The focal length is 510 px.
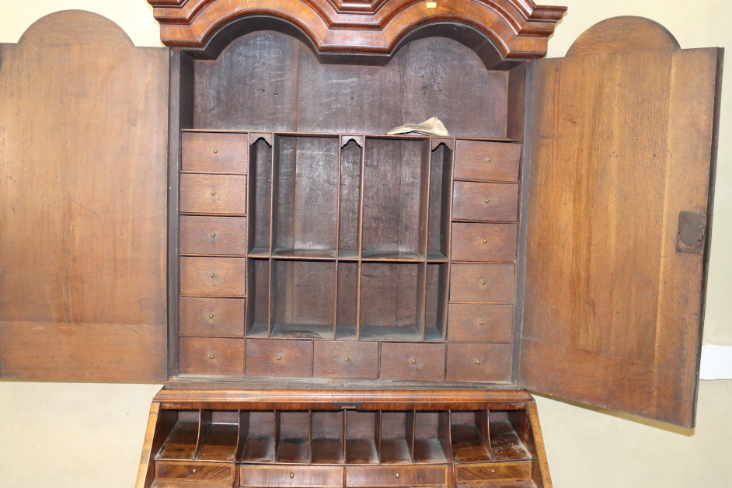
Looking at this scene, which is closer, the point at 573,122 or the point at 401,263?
the point at 573,122

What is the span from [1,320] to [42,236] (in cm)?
35

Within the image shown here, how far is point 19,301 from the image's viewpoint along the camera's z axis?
1.83 meters

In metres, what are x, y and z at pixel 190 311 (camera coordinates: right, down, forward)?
(-0.66, 0.25, 1.92)

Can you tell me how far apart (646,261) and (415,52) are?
1212mm

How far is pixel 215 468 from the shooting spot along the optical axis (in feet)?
6.06

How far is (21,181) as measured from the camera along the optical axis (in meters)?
1.79

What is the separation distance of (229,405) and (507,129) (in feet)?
5.08

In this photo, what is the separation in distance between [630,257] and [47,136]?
2.05m

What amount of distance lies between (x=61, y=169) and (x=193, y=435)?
112 cm

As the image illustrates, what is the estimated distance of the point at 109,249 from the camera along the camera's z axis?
1828mm

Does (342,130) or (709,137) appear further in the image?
(342,130)

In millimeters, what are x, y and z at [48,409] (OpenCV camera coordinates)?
(-1500, 784, 2386)

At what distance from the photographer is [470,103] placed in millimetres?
2154

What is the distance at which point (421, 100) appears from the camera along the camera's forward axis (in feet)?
7.10

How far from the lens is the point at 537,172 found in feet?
6.25

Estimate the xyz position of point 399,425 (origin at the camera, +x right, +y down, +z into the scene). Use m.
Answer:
(0.15, 0.79, 2.22)

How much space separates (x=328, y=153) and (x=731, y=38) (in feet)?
6.07

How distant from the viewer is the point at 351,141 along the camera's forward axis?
2163mm

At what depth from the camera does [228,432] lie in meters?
2.09
